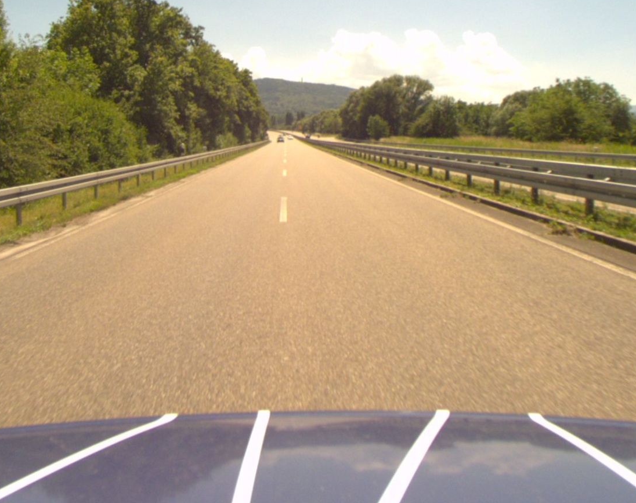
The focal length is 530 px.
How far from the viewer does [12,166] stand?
12295mm

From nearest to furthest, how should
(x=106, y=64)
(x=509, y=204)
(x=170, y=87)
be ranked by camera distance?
(x=509, y=204)
(x=106, y=64)
(x=170, y=87)

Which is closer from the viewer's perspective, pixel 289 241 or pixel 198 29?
pixel 289 241

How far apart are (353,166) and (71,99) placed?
44.9 feet

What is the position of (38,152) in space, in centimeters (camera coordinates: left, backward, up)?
(781, -1370, 266)

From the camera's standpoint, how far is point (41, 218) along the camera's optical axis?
36.4 ft

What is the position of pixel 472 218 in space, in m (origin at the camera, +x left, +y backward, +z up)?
(-2.86, -10.44, 0.68)

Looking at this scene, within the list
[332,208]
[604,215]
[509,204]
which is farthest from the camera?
[332,208]

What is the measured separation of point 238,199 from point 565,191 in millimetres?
8016

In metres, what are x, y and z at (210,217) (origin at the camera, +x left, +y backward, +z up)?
(2.35, -11.10, 0.72)

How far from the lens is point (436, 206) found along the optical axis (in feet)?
39.7

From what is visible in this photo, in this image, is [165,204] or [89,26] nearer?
[165,204]

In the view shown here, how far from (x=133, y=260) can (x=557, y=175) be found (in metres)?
7.70

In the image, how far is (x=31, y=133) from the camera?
42.6ft

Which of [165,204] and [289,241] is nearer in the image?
[289,241]

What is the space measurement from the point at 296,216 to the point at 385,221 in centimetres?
190

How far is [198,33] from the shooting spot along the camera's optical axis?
40.0m

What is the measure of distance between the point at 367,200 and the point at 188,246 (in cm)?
619

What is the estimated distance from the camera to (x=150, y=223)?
10432 mm

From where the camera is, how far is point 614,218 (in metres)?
9.68

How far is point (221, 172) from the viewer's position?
2485 cm

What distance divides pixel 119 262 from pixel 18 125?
9.23m

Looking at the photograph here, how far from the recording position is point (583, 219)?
9962mm
